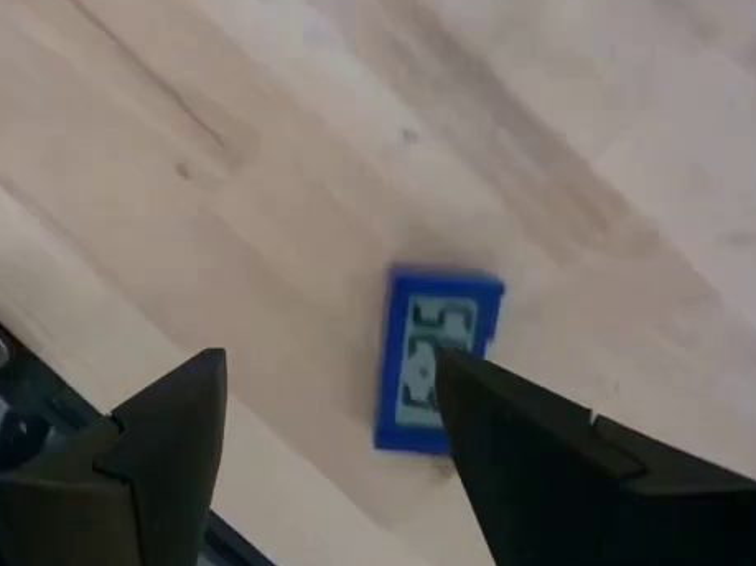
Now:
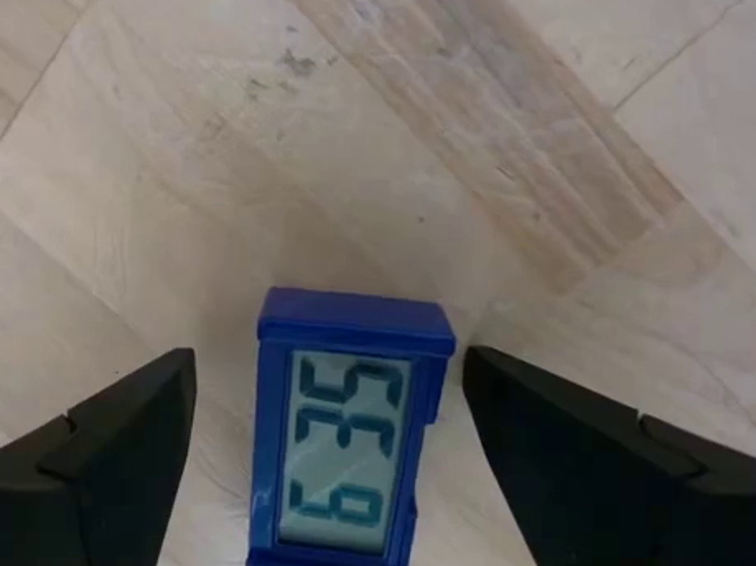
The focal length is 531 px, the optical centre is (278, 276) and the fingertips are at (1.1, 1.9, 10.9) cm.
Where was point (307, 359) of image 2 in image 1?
[416, 303]
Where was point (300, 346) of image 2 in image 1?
[413, 295]
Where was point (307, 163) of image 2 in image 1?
[416, 189]
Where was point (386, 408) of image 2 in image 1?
[462, 332]
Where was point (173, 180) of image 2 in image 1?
[337, 199]
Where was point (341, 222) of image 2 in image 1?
[434, 223]
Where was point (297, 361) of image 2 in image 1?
[410, 304]
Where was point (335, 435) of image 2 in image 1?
[432, 351]
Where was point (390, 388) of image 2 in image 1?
[465, 319]
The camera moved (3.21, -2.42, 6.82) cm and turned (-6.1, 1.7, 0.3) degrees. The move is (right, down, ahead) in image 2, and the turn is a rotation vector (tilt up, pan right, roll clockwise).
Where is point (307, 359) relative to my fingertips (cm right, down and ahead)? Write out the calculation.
In image 1: (416, 303)
Lens distortion: small
With the camera's turn undone = (416, 303) rotated by (6.1, -1.7, -0.3) degrees = (399, 246)
Shift in y = 246 - 359 = -113 px
Pixels from centre = 246 - 276 = -30 px
Depth = (focal length * move down - pixels from centre * move ahead) / shift = (531 * (-2.42) - (-30) * 6.82) / (-113) = (-1285.02 - (-204.6)) / (-113) = -1080.42 / (-113) = 9.6 cm
Right of the camera = (x - centre x) * depth / focal length = (307 - 278) * 9.6 / 531 = 0.5 cm
Down from the camera = (y - centre y) * depth / focal length = (359 - 276) * 9.6 / 531 = 1.5 cm
From the fingertips = (right, down, depth) - fingertips = (0.5, 1.5, 9.6) - (1.1, 1.9, 10.9) = (-0.6, -0.4, -1.3) cm
Between the fingers? yes
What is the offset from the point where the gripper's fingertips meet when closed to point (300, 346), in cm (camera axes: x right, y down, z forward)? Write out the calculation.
In image 1: (413, 295)
Lens distortion: small
With the camera's turn undone = (413, 295) rotated by (6.1, -1.7, -0.3) degrees = (397, 238)
Shift in y = 238 - 346 = -108 px
Pixels from centre = 238 - 276 = -38 px
Depth = (focal length * move down - pixels from centre * move ahead) / shift = (531 * (-2.42) - (-38) * 6.82) / (-108) = (-1285.02 - (-259.16)) / (-108) = -1025.86 / (-108) = 9.5 cm
Right of the camera = (x - centre x) * depth / focal length = (300 - 278) * 9.5 / 531 = 0.4 cm
Down from the camera = (y - centre y) * depth / focal length = (346 - 276) * 9.5 / 531 = 1.3 cm
From the fingertips = (right, down, depth) - fingertips = (0.4, 1.3, 9.5) - (1.1, 1.9, 10.9) = (-0.7, -0.6, -1.4) cm
Between the fingers? maybe
